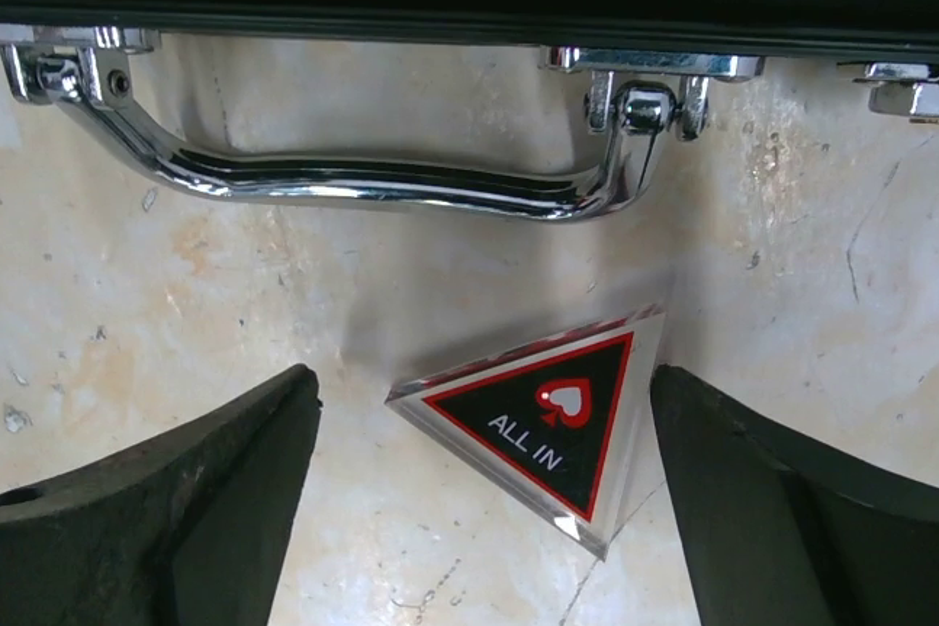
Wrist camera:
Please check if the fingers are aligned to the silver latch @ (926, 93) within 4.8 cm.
Nope
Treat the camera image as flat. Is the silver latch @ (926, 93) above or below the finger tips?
Above
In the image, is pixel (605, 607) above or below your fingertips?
Below
